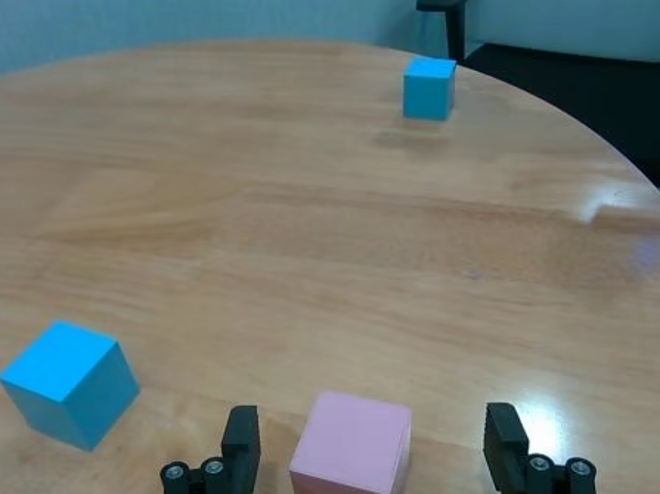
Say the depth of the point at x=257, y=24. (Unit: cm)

83.9

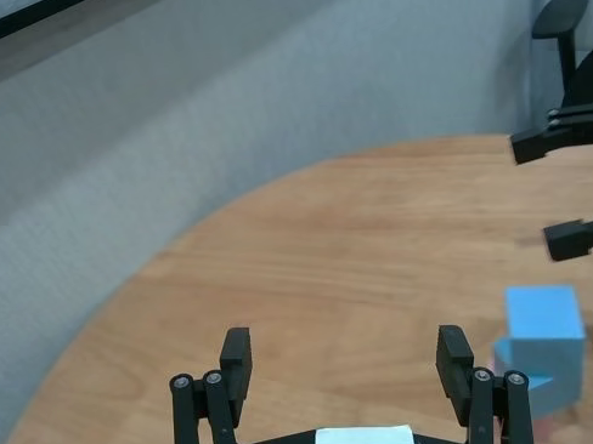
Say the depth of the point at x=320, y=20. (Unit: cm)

60.7

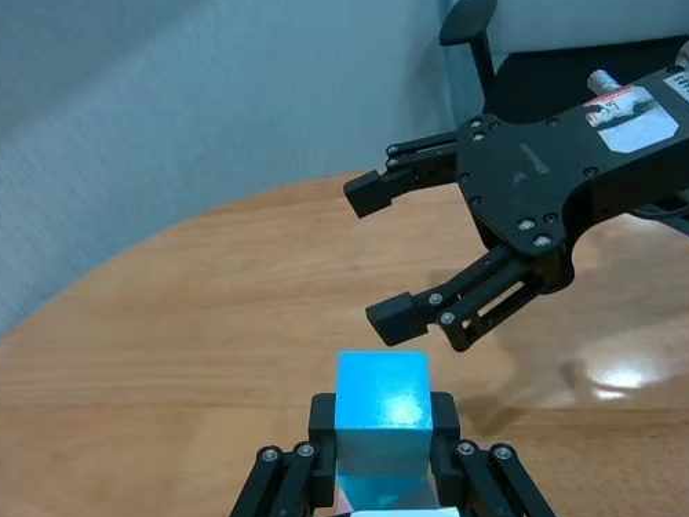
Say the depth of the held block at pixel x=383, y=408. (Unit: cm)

16.5

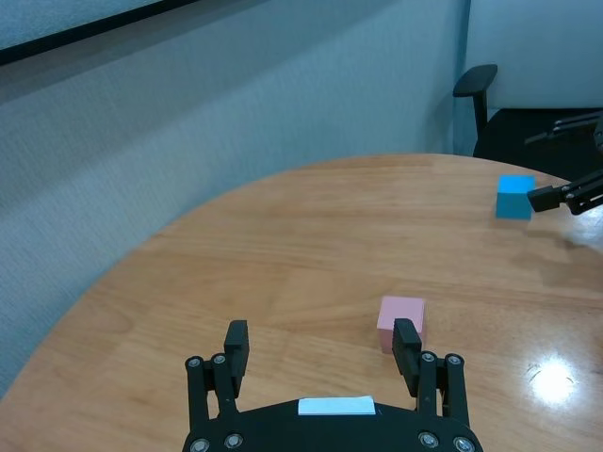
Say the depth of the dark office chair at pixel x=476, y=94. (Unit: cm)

101.5

